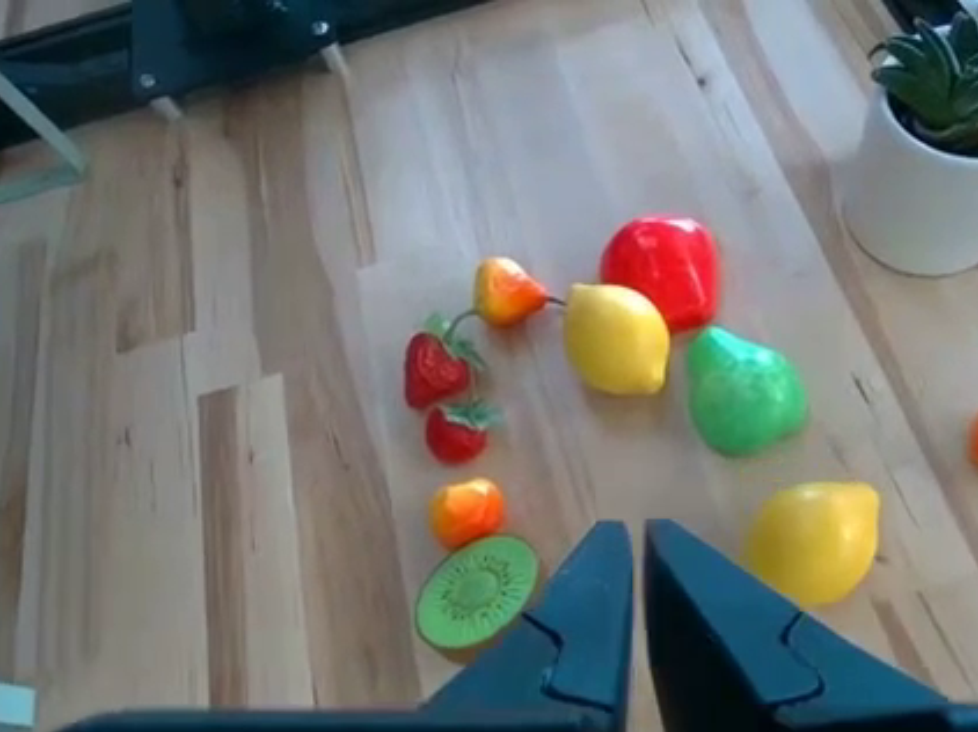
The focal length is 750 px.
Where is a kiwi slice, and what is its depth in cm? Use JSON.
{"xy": [478, 589], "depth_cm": 27.7}
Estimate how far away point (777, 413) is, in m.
0.31
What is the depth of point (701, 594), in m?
0.08
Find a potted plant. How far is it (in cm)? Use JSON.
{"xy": [965, 126], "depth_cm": 28.6}
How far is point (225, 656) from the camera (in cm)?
31.3
